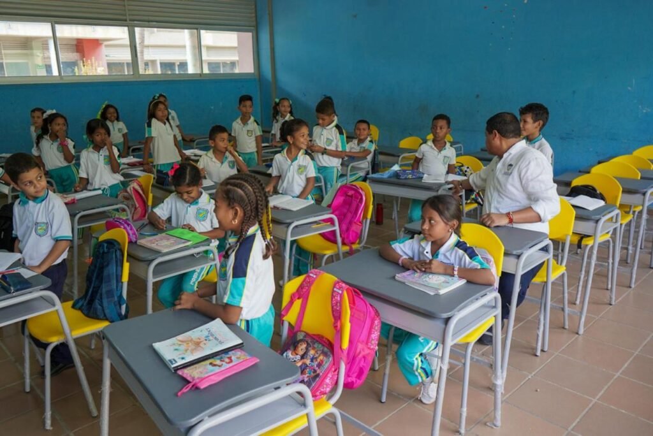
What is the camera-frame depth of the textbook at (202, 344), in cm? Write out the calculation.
Edge pixels: (160, 358), (232, 331)
True size parallel to the image plane ≈ 22.2 cm
Apparent size = √((232 − 160)² + (358 − 331)²) = 77 px
Focal length ≈ 510 px
Depth = focal length × true size ÷ apparent size = 510 × 22.2 ÷ 77 = 147.0 cm
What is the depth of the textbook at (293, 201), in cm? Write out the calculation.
Edge pixels: (268, 198), (309, 204)
True size parallel to the image plane ≈ 27.0 cm
Apparent size = √((309 − 268)² + (204 − 198)²) = 41 px
Depth = focal length × true size ÷ apparent size = 510 × 27.0 ÷ 41 = 335.9 cm
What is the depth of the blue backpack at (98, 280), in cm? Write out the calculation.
Edge pixels: (110, 238), (111, 322)
True size parallel to the image plane ≈ 36.9 cm
Apparent size = √((111 − 110)² + (322 − 238)²) = 84 px
Depth = focal length × true size ÷ apparent size = 510 × 36.9 ÷ 84 = 224.0 cm
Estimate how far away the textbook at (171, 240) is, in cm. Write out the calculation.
Edge pixels: (137, 242), (207, 238)
True size parallel to the image plane ≈ 35.2 cm
Apparent size = √((207 − 137)² + (242 − 238)²) = 70 px
Depth = focal length × true size ÷ apparent size = 510 × 35.2 ÷ 70 = 256.5 cm
